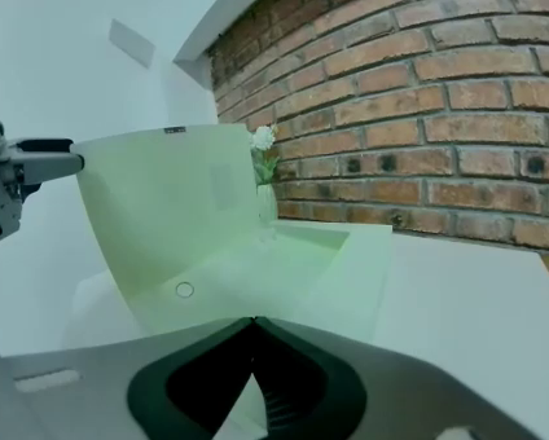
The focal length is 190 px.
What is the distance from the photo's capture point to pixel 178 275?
1.014 ft

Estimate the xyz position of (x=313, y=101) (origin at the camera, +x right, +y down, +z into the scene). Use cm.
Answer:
(10.2, -29.3, 44.2)

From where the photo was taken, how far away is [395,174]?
373mm

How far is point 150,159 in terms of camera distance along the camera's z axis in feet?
0.836

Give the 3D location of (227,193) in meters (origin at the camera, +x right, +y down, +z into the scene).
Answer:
(-0.092, -0.053, 0.372)

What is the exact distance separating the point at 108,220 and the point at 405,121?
541 mm

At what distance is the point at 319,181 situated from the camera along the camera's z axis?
1.658 ft

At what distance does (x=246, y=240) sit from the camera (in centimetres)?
41.7

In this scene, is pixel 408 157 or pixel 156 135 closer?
pixel 156 135

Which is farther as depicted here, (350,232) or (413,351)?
(350,232)

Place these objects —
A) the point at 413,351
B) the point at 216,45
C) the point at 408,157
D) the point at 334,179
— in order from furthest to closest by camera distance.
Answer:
the point at 216,45 → the point at 334,179 → the point at 408,157 → the point at 413,351

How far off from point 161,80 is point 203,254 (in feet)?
2.248

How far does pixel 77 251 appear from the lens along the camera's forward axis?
48.9 centimetres

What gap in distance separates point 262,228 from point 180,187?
0.696 feet

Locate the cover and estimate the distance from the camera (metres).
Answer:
(168, 219), 0.291 metres

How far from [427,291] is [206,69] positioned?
96.3 cm

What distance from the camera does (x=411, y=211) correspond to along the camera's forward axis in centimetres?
37.0

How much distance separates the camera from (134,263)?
255mm
